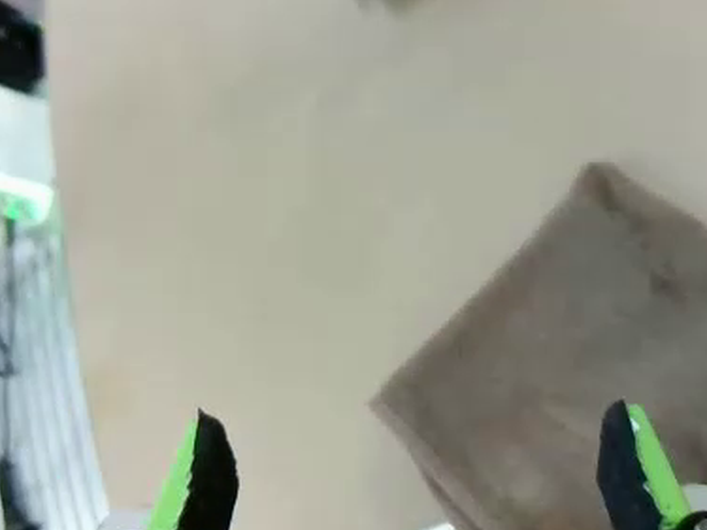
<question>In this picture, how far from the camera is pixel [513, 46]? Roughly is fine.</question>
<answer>about 35 cm</answer>
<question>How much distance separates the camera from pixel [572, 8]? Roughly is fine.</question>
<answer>about 33 cm</answer>
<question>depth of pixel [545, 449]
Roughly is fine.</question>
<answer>about 28 cm</answer>
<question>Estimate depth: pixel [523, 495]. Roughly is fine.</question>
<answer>about 27 cm</answer>
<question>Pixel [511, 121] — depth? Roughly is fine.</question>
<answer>about 34 cm</answer>
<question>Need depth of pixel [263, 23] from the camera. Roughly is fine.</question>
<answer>about 45 cm</answer>
